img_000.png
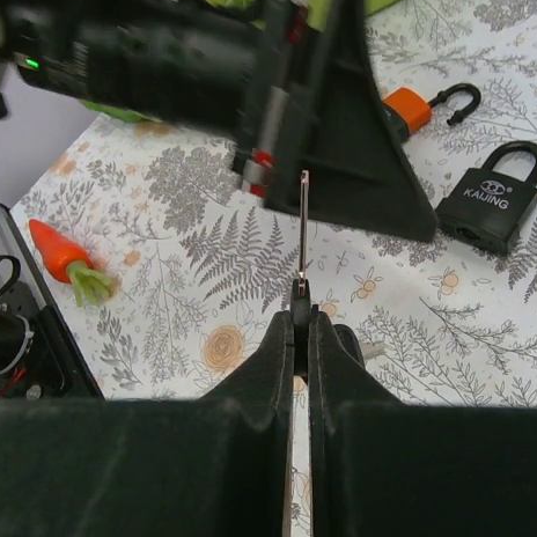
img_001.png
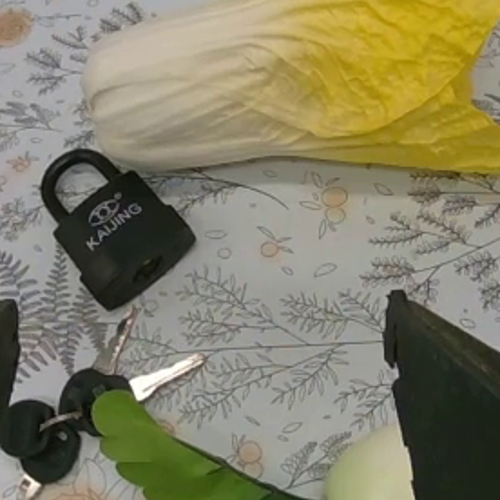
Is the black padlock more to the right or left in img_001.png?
left
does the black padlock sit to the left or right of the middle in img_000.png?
right
